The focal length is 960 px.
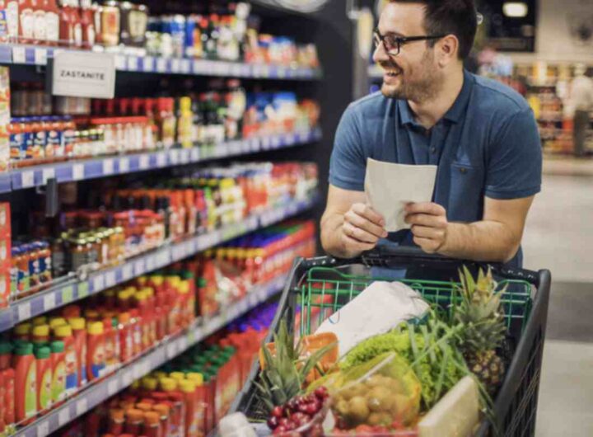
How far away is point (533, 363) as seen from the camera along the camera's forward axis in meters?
2.13

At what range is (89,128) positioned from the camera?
395 cm

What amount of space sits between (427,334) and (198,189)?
11.1ft

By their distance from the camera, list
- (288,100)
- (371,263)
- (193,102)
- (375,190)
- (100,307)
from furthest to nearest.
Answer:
(288,100), (193,102), (100,307), (371,263), (375,190)

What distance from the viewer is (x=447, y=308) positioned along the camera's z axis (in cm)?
264

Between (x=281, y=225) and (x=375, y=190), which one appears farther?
(x=281, y=225)

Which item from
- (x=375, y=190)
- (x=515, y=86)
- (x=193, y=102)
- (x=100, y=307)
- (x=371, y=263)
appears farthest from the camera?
(x=515, y=86)

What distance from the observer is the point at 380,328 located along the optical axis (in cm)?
214

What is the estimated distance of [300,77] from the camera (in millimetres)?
6953

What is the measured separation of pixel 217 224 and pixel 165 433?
4.83 ft

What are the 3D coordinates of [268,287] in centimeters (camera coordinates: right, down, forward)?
(-17, 42, 593)

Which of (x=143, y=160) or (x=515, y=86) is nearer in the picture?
(x=143, y=160)

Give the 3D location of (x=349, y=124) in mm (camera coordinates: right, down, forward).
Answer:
(152, -268, 2770)

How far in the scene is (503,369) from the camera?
1965 millimetres

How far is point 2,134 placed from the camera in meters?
3.16

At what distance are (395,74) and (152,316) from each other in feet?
7.10

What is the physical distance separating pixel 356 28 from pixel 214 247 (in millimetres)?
2473

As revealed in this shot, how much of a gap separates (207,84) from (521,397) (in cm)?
429

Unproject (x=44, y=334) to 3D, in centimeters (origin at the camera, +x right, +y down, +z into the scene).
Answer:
(-93, 43, 358)

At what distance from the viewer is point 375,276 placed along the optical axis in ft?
8.37

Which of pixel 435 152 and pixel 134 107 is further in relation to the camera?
pixel 134 107

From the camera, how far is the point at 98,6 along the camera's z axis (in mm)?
4031

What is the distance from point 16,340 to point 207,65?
203 cm
